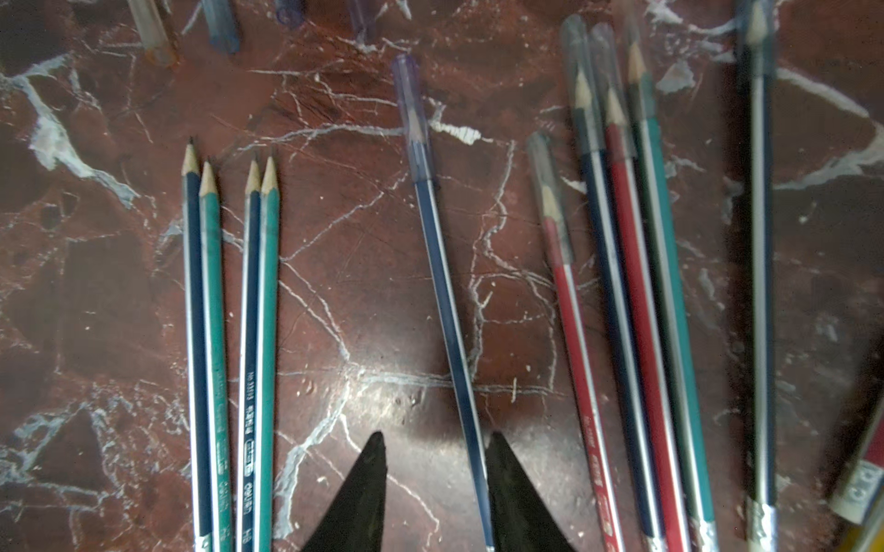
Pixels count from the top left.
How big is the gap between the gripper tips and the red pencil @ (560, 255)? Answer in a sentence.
The Euclidean distance from the gripper fingertips to the red pencil @ (560, 255) is 0.075 meters.
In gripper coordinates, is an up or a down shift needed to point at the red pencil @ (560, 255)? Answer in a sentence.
In the gripper's frame, the vertical direction toward the red pencil @ (560, 255) is up.
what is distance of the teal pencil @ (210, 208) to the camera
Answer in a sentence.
Measured from the camera, the teal pencil @ (210, 208) is 0.136 meters away.
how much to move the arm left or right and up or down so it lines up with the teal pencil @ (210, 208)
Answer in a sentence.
The in-plane displacement between the gripper axis and the teal pencil @ (210, 208) amounts to 0.100 meters to the left and 0.050 meters up.
